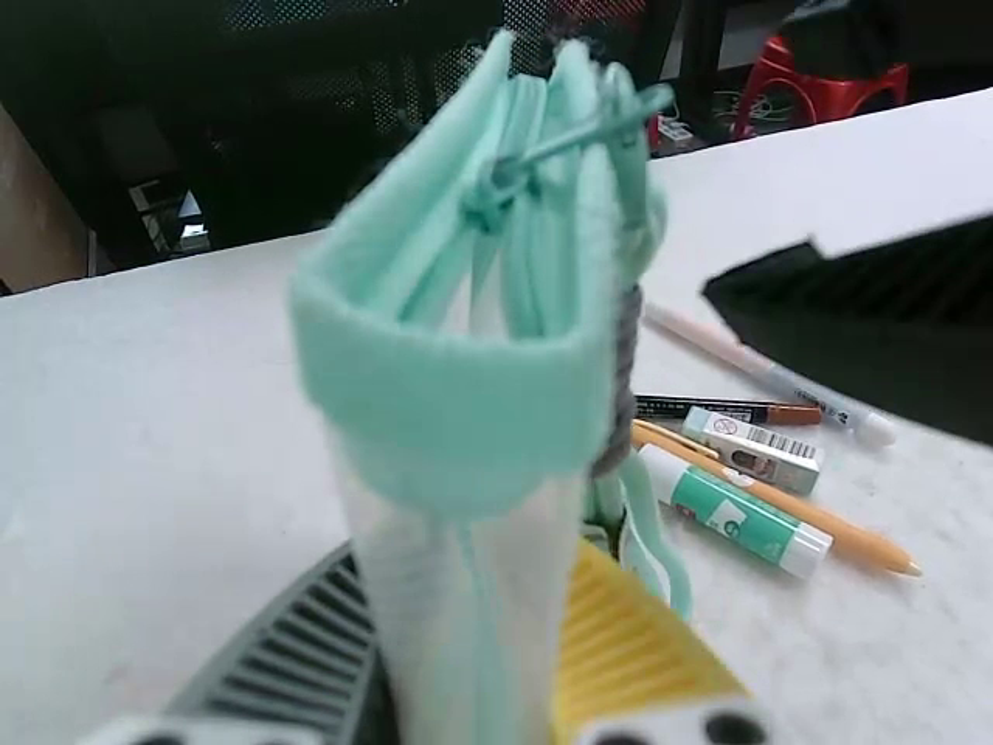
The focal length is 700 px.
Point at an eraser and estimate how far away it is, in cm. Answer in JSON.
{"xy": [753, 446], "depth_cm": 29.9}
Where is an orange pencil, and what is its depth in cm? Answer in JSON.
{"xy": [857, 542], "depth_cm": 26.8}
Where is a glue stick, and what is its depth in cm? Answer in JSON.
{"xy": [730, 514], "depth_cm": 27.4}
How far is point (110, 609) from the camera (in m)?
0.28
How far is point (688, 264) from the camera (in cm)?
42.2
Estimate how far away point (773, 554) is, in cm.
26.5
